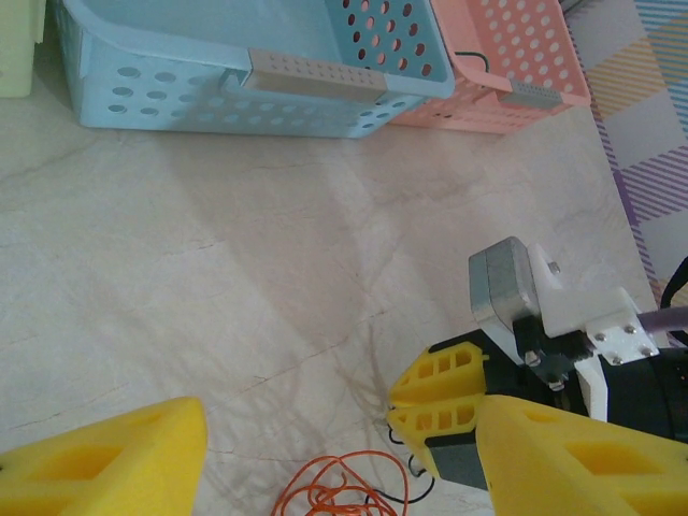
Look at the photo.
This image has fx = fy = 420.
Operator: Based on this photo, what's the distance between the surface at (53, 16) and the surface at (147, 140)?
Robot: 3.0 inches.
Operator: How far are the surface at (346, 327) and the surface at (126, 52) from each other?
Robot: 7.4 inches.
Operator: Estimate the distance from the camera to the surface at (491, 130).
Robot: 16.5 inches.
